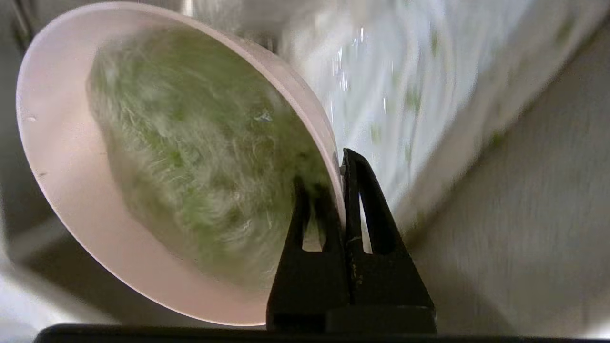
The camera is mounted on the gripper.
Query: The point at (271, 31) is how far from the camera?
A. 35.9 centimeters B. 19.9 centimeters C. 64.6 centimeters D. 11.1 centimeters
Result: A
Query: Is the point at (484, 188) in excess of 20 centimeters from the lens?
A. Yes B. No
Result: A
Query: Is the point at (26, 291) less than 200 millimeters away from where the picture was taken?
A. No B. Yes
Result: A
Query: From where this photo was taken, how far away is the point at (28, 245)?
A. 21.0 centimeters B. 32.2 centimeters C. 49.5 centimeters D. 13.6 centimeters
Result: B
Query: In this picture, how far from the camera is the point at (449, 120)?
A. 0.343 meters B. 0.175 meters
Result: A
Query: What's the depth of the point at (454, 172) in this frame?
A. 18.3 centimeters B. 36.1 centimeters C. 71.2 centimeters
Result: B
